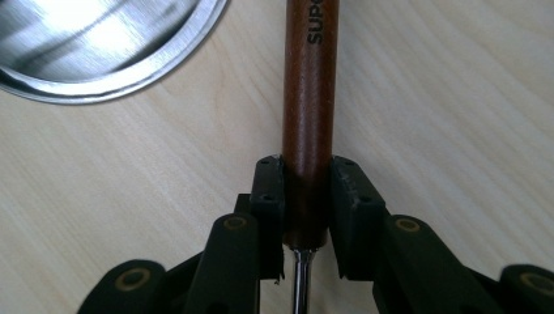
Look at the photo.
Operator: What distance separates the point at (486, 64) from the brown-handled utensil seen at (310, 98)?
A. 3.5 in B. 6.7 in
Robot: A
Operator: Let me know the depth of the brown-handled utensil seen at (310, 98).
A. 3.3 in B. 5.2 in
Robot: A
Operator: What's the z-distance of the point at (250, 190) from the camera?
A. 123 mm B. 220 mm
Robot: A
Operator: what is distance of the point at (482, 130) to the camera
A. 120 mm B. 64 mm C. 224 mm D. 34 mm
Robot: A
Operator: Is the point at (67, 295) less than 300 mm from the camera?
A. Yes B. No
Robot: A
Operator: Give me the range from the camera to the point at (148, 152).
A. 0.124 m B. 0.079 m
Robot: A
